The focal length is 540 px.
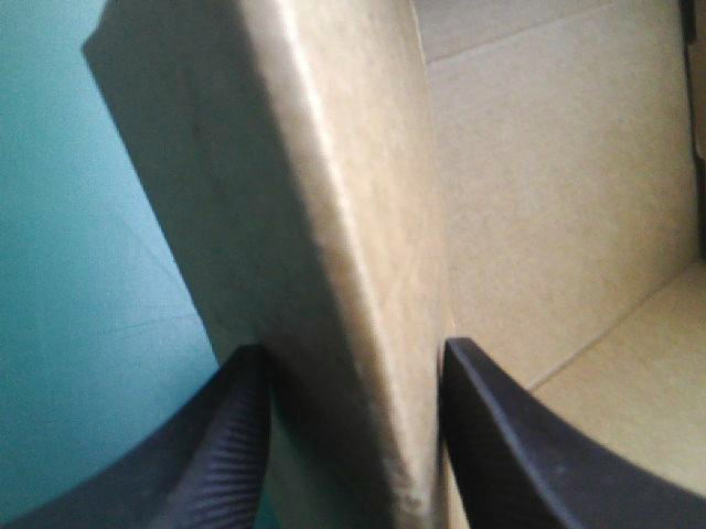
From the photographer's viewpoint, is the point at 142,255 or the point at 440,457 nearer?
the point at 440,457

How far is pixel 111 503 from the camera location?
0.213 ft

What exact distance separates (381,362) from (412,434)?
0.018 m

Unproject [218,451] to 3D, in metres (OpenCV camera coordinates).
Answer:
(-0.019, 0.032, 0.082)

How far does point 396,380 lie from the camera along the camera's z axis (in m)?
0.090

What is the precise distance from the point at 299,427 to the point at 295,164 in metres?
0.068

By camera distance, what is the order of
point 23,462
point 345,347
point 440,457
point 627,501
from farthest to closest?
point 23,462
point 440,457
point 345,347
point 627,501

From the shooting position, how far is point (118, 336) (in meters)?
0.341

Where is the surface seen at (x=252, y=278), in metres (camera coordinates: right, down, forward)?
(-0.019, 0.008, 0.106)

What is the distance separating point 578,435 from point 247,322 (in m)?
0.068

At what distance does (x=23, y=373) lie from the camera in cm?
31.8

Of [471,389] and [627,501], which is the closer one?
[627,501]

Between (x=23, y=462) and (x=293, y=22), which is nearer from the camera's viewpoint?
(x=293, y=22)

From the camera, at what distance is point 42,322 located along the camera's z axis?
332 mm

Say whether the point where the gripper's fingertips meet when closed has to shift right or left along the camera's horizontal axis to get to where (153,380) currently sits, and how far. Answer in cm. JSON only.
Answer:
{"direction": "left", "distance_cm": 12.1}

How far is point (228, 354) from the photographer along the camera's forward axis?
0.460 feet

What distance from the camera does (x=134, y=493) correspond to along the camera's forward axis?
0.067m

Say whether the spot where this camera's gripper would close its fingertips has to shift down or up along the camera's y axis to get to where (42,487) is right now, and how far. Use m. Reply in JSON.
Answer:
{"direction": "down", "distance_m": 0.104}

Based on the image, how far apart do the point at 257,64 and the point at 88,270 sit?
32.2 cm

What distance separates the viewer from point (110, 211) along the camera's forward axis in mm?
373

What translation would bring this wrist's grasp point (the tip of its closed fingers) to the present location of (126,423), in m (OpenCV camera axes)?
(-0.132, 0.078, 0.203)

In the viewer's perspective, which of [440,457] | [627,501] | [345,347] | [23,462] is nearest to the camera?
[627,501]

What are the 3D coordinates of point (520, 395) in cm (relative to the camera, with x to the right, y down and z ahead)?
(2.8, 2.6, 9.0)

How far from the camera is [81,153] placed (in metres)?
0.384

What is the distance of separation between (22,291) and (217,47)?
0.320 meters

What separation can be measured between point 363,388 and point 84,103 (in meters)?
0.389

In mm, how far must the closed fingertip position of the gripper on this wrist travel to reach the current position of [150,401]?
253
